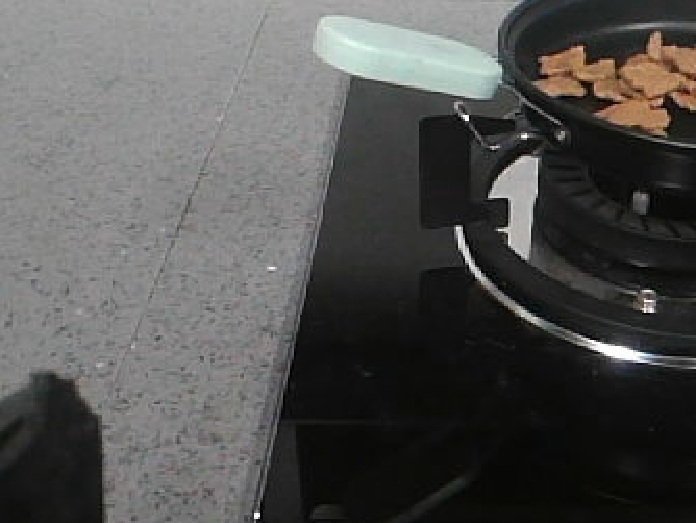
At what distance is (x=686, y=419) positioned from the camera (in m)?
0.337

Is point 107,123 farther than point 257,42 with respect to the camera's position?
No

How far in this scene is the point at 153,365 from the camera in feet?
1.243

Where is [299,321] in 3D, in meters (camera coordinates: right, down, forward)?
(-0.018, 0.023, 0.391)

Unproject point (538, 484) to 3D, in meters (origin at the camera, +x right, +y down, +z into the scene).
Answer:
(0.060, 0.070, 0.320)

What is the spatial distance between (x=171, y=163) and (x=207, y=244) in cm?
7.3

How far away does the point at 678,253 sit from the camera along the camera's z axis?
0.367 metres

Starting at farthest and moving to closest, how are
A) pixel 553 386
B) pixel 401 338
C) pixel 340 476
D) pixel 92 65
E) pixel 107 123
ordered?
pixel 92 65, pixel 107 123, pixel 401 338, pixel 553 386, pixel 340 476

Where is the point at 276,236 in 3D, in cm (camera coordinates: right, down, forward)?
(-3.0, -1.1, 44.3)

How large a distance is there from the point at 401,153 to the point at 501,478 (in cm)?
21.0

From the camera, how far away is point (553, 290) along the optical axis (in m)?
0.377

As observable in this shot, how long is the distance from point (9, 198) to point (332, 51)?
21.9 centimetres

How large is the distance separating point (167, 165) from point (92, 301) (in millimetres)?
103

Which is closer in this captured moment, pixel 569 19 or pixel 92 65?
pixel 569 19

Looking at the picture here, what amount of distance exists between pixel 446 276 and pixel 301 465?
0.367 ft

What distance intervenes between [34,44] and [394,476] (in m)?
0.386

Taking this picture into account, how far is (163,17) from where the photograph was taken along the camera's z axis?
633 mm

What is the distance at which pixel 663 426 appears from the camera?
1.103 ft

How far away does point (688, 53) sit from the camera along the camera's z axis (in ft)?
1.327

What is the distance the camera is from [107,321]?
40.1 cm

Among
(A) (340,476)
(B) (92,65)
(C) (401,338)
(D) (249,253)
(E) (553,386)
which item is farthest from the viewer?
(B) (92,65)

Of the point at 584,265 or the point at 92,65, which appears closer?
the point at 584,265

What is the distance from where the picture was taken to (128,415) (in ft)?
1.178
